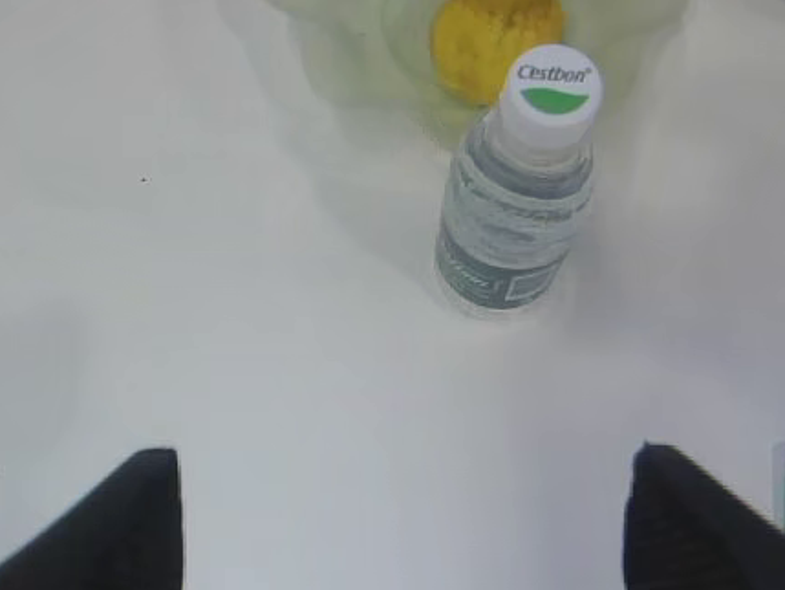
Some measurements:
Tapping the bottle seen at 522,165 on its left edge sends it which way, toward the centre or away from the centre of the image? away from the centre
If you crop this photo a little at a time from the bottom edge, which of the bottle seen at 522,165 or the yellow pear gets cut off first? the bottle
